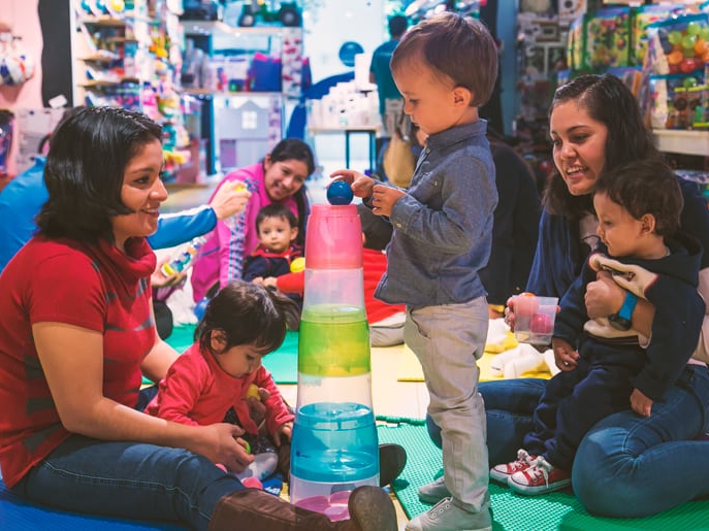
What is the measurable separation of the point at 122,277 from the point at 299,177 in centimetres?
235

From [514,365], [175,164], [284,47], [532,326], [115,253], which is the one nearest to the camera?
[115,253]

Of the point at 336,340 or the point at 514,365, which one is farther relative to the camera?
the point at 514,365

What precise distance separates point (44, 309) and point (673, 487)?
147cm

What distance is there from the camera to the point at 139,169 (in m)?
2.04

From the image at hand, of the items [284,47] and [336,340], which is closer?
[336,340]

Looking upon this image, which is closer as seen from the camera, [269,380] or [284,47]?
[269,380]

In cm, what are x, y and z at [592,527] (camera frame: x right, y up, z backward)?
(55, -60, -205)

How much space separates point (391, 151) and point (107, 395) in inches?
162

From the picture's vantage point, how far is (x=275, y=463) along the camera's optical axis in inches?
94.7

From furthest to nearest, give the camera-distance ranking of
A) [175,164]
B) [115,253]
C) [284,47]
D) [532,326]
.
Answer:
[284,47] > [175,164] > [532,326] > [115,253]

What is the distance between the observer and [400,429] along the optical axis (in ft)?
9.09

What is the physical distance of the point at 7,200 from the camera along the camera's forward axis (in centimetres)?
341

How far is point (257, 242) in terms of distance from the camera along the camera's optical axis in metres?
4.45

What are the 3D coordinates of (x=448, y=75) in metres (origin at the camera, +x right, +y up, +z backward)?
(0.20, 0.40, -1.90)

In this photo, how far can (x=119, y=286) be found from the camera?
2068 mm

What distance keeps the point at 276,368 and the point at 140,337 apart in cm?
144

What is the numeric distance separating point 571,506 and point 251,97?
430 inches

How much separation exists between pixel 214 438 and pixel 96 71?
23.6 feet

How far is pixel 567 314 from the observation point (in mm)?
2321

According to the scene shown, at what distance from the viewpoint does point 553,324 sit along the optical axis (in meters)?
2.41

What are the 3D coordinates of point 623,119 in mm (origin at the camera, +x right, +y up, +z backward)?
(671, 365, -2218)

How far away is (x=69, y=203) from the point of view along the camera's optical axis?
6.49 feet
